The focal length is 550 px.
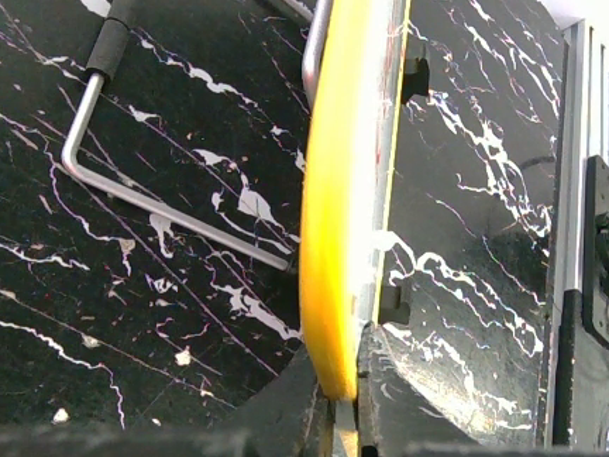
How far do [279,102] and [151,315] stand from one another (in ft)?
0.437

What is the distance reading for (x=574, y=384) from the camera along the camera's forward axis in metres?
0.399

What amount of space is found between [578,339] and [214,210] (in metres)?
0.328

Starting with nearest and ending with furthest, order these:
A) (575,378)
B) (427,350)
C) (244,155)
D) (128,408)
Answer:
(128,408), (244,155), (427,350), (575,378)

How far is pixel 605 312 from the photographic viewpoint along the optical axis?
450 mm

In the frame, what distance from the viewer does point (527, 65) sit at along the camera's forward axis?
508 mm

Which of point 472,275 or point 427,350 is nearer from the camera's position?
point 427,350

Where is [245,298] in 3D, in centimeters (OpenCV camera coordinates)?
(-2.6, 3.1, 24.6)

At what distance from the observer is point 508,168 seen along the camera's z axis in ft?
1.414

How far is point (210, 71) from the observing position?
271 mm

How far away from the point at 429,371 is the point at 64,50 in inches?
9.38

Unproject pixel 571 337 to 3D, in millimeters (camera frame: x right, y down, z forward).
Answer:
(214, 87, 419)

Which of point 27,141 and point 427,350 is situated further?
point 427,350

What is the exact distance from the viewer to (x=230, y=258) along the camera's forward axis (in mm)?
247

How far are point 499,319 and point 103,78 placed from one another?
28.1 cm

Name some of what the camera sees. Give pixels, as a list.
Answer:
- bent grey metal wire (74, 138)

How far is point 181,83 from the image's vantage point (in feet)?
0.846

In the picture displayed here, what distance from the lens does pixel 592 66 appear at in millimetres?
623
